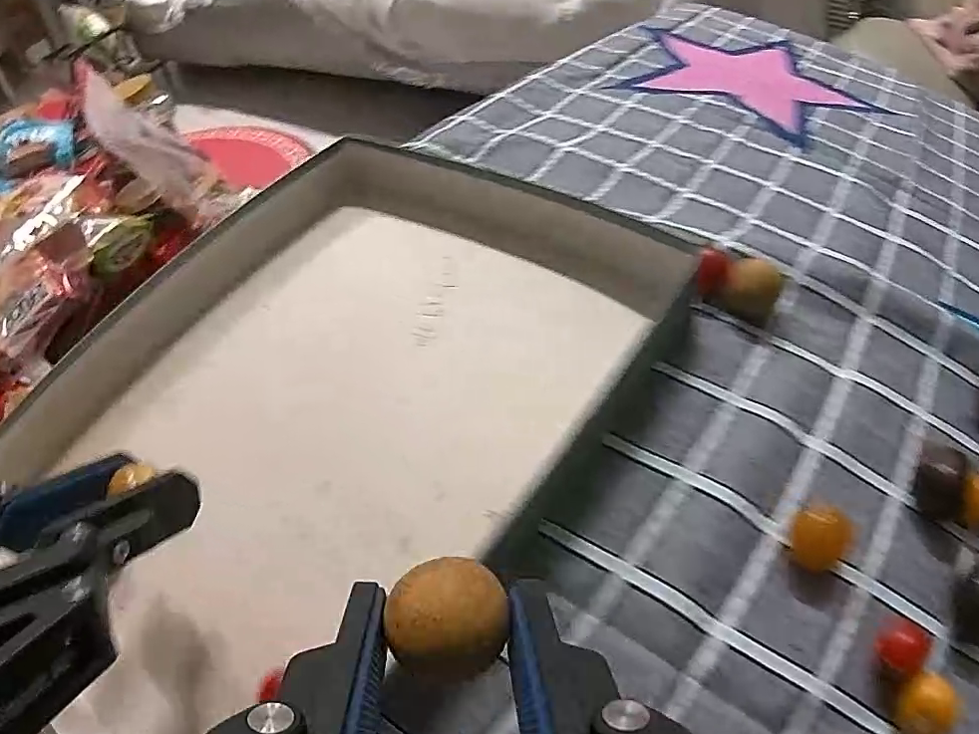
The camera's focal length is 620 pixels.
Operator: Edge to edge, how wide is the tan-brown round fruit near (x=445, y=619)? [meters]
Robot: 0.023
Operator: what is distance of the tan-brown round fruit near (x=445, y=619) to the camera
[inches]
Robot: 4.2
